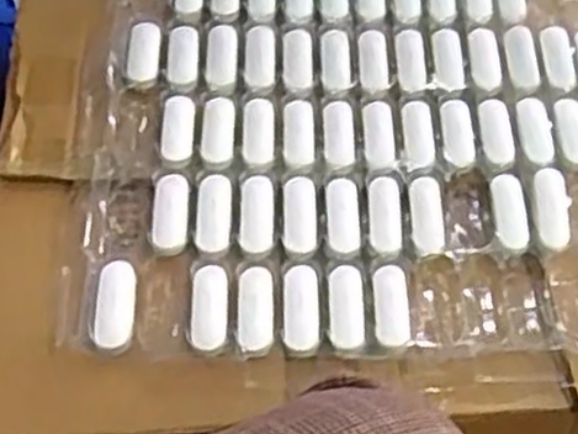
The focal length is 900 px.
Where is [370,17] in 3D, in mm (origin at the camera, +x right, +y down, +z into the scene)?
(69, -169, 759)

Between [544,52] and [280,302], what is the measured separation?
315mm

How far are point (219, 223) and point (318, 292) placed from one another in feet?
0.288

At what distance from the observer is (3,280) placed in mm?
637

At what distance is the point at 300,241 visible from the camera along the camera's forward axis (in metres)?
0.644

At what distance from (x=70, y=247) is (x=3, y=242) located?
0.056 m

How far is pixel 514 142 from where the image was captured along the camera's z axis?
689 millimetres

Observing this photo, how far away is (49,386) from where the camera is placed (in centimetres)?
59.1

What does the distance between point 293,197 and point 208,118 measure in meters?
0.093

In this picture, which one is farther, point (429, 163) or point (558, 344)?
point (429, 163)

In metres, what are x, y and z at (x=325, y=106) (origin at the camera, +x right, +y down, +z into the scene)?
(0.029, -0.088, 0.713)

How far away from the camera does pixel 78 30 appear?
0.744 m

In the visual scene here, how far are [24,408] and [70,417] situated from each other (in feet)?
0.100

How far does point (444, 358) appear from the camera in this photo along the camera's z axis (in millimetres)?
589

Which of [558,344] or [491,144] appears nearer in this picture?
[558,344]

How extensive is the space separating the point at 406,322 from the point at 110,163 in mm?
245

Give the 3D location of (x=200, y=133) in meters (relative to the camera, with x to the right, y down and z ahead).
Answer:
(-0.066, -0.062, 0.681)

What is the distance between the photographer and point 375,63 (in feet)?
2.399

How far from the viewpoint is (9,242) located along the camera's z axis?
2.138 ft

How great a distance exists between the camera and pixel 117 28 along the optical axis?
74.0 cm

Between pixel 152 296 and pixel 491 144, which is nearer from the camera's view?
pixel 152 296
